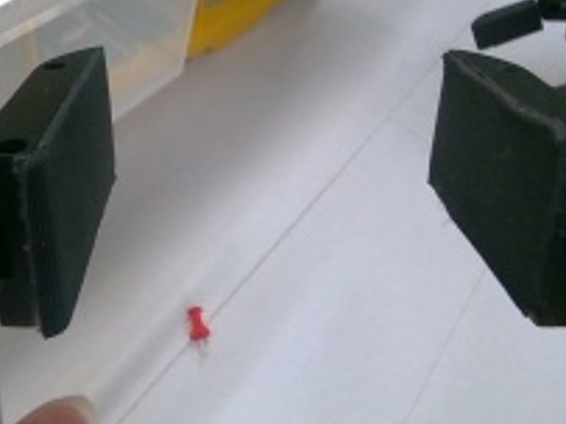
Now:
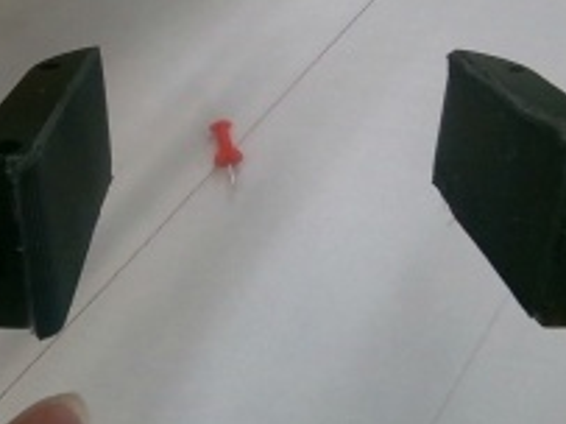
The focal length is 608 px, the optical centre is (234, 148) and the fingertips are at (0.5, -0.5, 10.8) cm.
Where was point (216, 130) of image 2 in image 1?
[191, 314]
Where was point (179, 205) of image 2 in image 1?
[165, 369]
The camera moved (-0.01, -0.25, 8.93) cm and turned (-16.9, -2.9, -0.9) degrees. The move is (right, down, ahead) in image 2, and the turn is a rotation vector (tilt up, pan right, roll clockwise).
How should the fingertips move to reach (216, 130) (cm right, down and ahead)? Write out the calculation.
Same point in image 1: (191, 314)
Lens distortion: small
Without the rotation = (191, 314) rotated by (16.9, 2.9, 0.9) degrees = (222, 130)
Disparity in x = 222 - 216 = 6 px, too small to triangulate
Estimated depth ≈ 18.8 cm
Right of the camera = (x - centre x) · depth / focal length = (216 - 234) · 18.8 / 608 = -0.6 cm
Down from the camera = (y - centre y) · depth / focal length = (130 - 148) · 18.8 / 608 = -0.6 cm
From the fingertips = (right, down, depth) - fingertips = (-0.6, -0.6, 18.8) - (0.5, -0.5, 10.8) = (-1.1, -0.1, 8.0) cm
Would closing now pinch that exact spot? no
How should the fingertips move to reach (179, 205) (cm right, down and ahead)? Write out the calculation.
Same point in image 1: (165, 369)
Lens distortion: small, but there's too little parallax to triangulate reliably
Estimated depth ≈ 18.0 cm
Right of the camera = (x - centre x) · depth / focal length = (179 - 234) · 18.0 / 608 = -1.6 cm
Down from the camera = (y - centre y) · depth / focal length = (205 - 148) · 18.0 / 608 = 1.7 cm
From the fingertips = (right, down, depth) - fingertips = (-1.6, 1.7, 18.0) - (0.5, -0.5, 10.8) = (-2.1, 2.2, 7.2) cm
Would closing now pinch that exact spot? no
